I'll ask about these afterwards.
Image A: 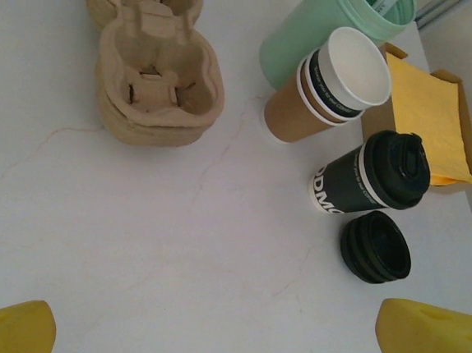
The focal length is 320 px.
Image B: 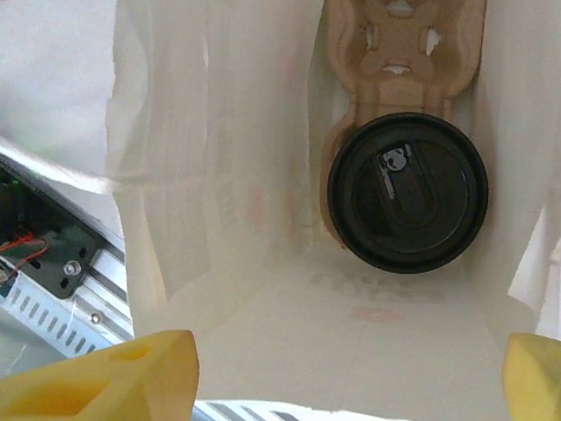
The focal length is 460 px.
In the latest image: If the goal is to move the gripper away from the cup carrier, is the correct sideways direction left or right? left
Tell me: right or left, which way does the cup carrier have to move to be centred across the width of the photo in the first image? right
